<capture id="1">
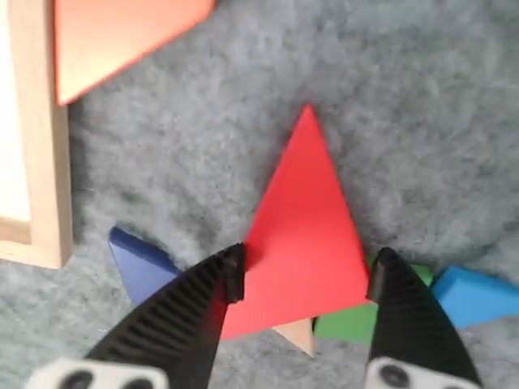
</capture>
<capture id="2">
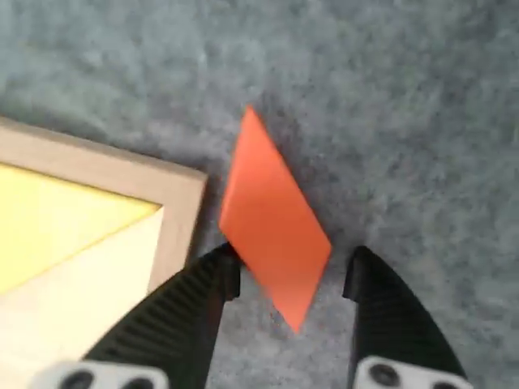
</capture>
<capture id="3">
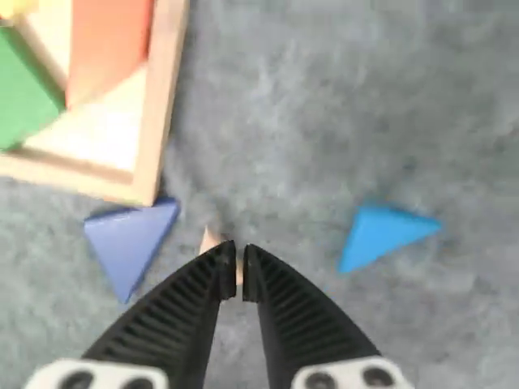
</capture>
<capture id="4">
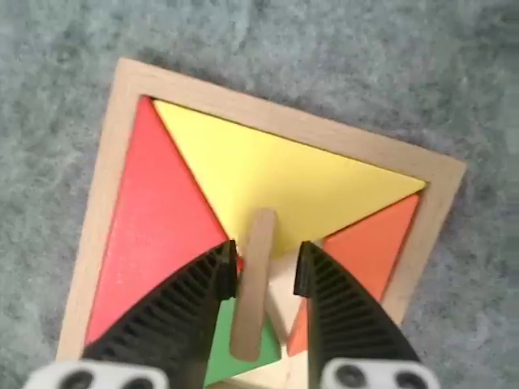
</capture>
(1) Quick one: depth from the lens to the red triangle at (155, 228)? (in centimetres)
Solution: 13.1
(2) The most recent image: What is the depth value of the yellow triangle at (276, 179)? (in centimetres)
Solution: 12.7
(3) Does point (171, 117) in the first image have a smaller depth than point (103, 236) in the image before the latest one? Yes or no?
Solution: yes
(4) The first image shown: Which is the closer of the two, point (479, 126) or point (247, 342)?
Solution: point (479, 126)
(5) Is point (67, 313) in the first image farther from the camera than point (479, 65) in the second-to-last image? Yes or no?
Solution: yes
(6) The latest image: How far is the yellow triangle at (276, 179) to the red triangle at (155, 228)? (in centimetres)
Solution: 4.7
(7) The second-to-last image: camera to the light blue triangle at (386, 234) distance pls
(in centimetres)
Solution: 15.7
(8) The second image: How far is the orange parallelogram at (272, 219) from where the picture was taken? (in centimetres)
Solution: 11.3
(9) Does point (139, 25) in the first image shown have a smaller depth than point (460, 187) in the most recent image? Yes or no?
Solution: yes
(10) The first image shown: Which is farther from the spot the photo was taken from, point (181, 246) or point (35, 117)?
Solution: point (181, 246)
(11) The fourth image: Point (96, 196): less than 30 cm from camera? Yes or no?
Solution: yes
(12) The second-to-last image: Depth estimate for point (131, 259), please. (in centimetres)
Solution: 16.9
